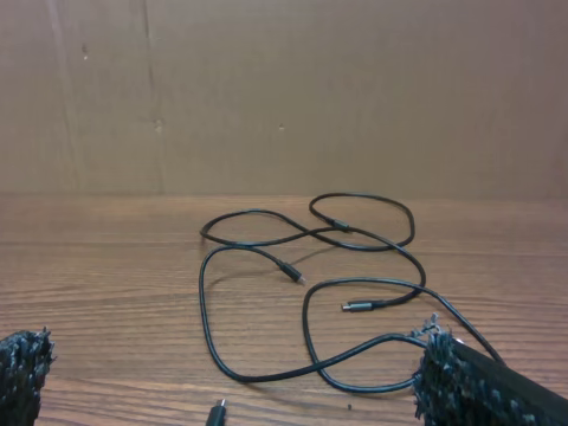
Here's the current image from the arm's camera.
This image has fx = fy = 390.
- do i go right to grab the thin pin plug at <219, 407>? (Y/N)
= N.
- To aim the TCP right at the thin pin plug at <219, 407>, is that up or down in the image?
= down
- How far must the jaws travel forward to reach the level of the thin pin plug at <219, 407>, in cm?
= 12.0
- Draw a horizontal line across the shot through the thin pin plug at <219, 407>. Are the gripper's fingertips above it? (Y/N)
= Y.
